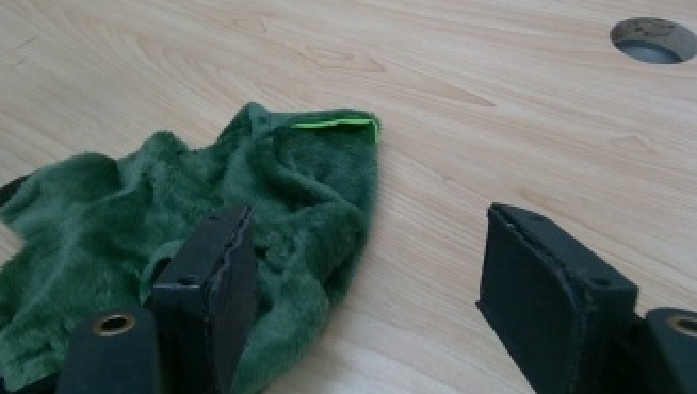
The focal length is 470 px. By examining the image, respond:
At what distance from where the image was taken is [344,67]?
0.996 feet

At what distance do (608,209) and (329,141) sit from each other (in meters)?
0.136

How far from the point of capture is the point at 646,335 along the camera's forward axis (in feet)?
0.220

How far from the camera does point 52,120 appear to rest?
291 mm

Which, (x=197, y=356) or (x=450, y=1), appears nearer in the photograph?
(x=197, y=356)

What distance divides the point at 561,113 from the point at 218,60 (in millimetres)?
221

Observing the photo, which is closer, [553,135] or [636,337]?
[636,337]

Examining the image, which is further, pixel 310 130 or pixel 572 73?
pixel 572 73

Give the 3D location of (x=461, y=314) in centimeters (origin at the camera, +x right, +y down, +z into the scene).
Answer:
(4.7, 4.9, 19.4)

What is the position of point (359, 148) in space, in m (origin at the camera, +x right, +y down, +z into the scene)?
(0.005, -0.024, 0.229)

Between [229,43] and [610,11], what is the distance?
0.860ft

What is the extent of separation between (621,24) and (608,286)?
305 mm

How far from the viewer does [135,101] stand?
0.976 ft

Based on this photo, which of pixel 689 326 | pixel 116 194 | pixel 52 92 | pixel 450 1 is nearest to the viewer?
pixel 689 326

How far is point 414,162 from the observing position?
9.74 inches

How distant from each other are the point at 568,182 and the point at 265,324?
0.539 ft

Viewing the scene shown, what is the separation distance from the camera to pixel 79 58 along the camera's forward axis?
1.091 ft

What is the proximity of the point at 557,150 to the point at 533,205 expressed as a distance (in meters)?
0.041

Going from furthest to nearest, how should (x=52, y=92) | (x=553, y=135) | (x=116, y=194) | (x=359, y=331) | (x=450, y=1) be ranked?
(x=450, y=1) > (x=52, y=92) > (x=553, y=135) > (x=116, y=194) > (x=359, y=331)

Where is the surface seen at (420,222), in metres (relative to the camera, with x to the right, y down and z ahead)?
(0.034, 0.012, 0.224)

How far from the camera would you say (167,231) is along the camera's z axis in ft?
0.698

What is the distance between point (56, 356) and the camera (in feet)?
0.547

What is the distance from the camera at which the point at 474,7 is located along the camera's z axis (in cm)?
33.5
